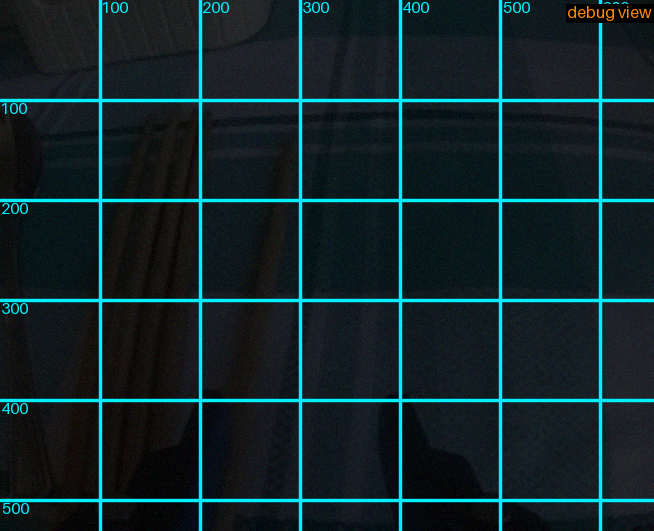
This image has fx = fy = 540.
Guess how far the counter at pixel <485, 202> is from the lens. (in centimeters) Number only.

20

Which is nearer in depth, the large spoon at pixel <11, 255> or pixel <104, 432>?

pixel <104, 432>

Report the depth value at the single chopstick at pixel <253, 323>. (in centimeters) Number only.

17

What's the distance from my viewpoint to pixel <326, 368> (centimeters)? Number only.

16

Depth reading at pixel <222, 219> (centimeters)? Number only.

20

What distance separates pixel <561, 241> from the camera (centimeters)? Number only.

18

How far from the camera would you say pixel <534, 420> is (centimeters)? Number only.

14

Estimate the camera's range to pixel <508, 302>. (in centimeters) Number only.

17

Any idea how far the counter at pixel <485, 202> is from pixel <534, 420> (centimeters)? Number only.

9

